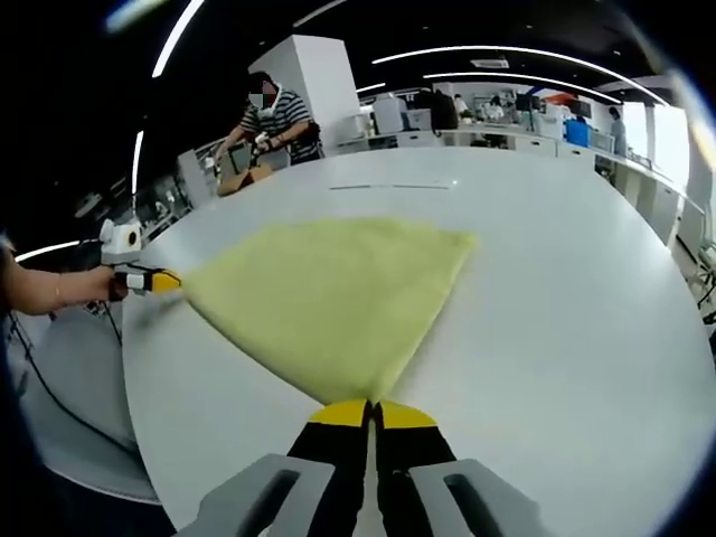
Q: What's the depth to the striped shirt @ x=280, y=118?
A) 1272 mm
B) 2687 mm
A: A
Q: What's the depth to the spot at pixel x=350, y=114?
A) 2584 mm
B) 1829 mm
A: A
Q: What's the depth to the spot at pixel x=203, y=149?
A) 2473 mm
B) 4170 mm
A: B
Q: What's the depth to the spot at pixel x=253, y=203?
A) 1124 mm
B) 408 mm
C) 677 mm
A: C
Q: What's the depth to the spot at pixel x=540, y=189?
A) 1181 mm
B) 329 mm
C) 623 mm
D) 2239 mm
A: B
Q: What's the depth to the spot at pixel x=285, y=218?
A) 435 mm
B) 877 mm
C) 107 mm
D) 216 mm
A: A
